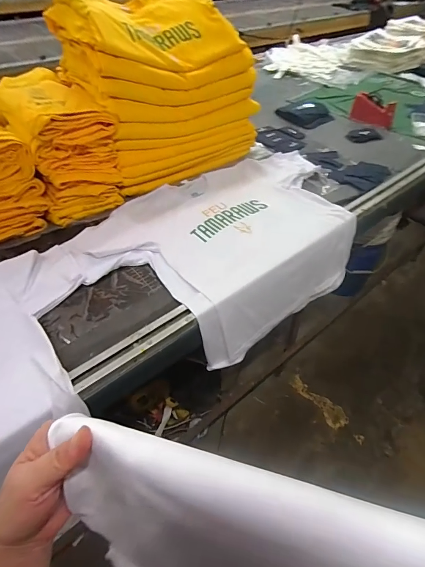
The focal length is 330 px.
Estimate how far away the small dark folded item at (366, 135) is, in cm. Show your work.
Opposite edges: (346, 138), (379, 132)
Real span ~ 14.8 cm
Span in the image = sqrt((379 - 346)**2 + (138 - 132)**2) = 34 px
Distance = focal length * real span / span in the image = 330 * 14.8 / 34 = 143.6 cm
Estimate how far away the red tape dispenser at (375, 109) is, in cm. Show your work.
Opposite edges: (351, 105), (394, 116)
Real span ~ 20.3 cm
Span in the image = sqrt((394 - 351)**2 + (116 - 105)**2) = 44 px
Distance = focal length * real span / span in the image = 330 * 20.3 / 44 = 152.2 cm
